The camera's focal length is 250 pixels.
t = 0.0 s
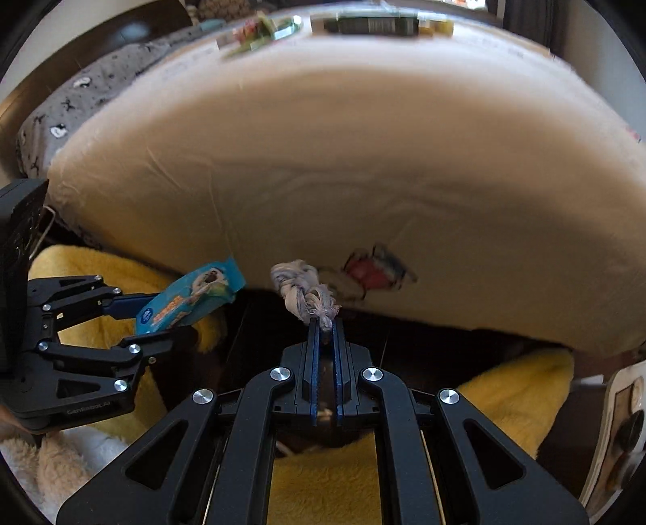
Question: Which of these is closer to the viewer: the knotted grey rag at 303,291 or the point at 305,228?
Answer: the knotted grey rag at 303,291

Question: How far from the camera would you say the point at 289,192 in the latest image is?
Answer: 14.6 cm

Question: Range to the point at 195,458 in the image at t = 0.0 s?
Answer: 4.3 cm

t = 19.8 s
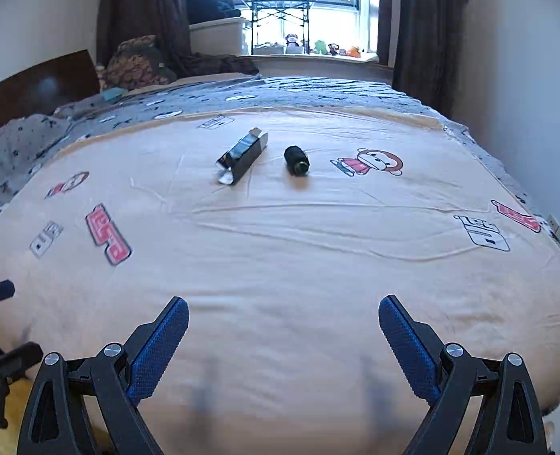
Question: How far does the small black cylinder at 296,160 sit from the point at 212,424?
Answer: 29.6 cm

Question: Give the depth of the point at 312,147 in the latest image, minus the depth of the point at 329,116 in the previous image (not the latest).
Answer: 28.3 cm

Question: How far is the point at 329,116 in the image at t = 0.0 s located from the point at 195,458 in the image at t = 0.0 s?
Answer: 15.0 cm

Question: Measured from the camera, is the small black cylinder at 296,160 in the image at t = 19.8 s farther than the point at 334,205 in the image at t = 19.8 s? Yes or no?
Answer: yes

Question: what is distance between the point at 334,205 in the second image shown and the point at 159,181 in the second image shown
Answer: 24.8 cm

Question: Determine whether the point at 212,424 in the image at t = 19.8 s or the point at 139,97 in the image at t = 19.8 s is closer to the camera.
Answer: the point at 212,424 in the image at t = 19.8 s

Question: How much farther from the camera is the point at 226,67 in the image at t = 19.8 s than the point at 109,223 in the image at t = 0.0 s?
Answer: 111.9 cm

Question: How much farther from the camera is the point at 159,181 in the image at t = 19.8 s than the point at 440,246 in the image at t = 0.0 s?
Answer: 18.6 cm

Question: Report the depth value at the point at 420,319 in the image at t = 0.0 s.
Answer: 24.6 cm

